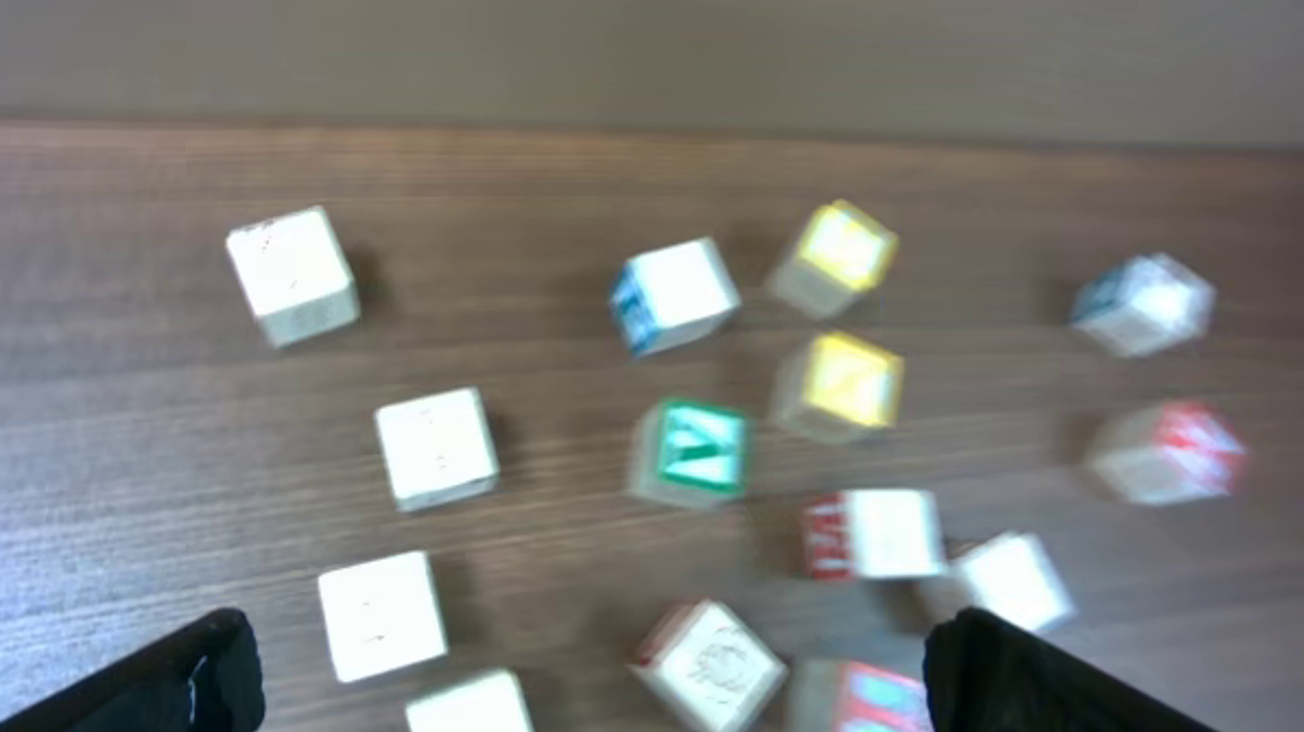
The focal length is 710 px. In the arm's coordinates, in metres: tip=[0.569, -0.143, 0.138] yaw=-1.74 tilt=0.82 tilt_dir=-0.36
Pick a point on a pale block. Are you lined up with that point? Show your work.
Pale block: pixel (437, 440)
Where the gripper would land if lowered straight down: (507, 647)
Gap right in the image ≈ -0.028 m
Gap up in the image ≈ 0.060 m
Image right, in the arm's axes = (cos(yaw), sin(yaw)) = (cos(-1.74), sin(-1.74)) = (-0.168, -0.986)
Image up, in the arm's axes = (-sin(yaw), cos(yaw)) = (0.986, -0.168)
Move = gap right × image right + gap up × image up = -0.028 × (-0.168, -0.986) + 0.060 × (0.986, -0.168) = (0.064, 0.018) m
Target = tip + move = (0.569, -0.143) + (0.064, 0.018) = (0.633, -0.125) m
Length of the move = √(0.064² + 0.018²) = 0.066 m
Lined up (within 0.02 m)? 0.066 ≥ 0.02, so no
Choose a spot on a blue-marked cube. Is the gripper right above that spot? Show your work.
Blue-marked cube: pixel (676, 298)
Where the gripper would land if lowered straight down: (507, 647)
Gap right in the image ≈ 0.050 m
Gap up in the image ≈ 0.118 m
Image right, in the arm's axes = (cos(yaw), sin(yaw)) = (cos(-1.74), sin(-1.74)) = (-0.168, -0.986)
Image up, in the arm's axes = (-sin(yaw), cos(yaw)) = (0.986, -0.168)
Move = gap right × image right + gap up × image up = 0.050 × (-0.168, -0.986) + 0.118 × (0.986, -0.168) = (0.108, -0.069) m
Target = tip + move = (0.569, -0.143) + (0.108, -0.069) = (0.677, -0.212) m
Length of the move = √(0.108² + (-0.069)²) = 0.128 m
Lined up (within 0.02 m)? 0.128 ≥ 0.02, so no
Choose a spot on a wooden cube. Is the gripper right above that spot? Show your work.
Wooden cube: pixel (287, 252)
Where the gripper would land if lowered straight down: (507, 647)
Gap right in the image ≈ -0.081 m
Gap up in the image ≈ 0.118 m
Image right, in the arm's axes = (cos(yaw), sin(yaw)) = (cos(-1.74), sin(-1.74)) = (-0.168, -0.986)
Image up, in the arm's axes = (-sin(yaw), cos(yaw)) = (0.986, -0.168)
Move = gap right × image right + gap up × image up = -0.081 × (-0.168, -0.986) + 0.118 × (0.986, -0.168) = (0.130, 0.060) m
Target = tip + move = (0.569, -0.143) + (0.130, 0.060) = (0.699, -0.083) m
Length of the move = √(0.130² + 0.060²) = 0.143 m
Lined up (within 0.02 m)? 0.143 ≥ 0.02, so no
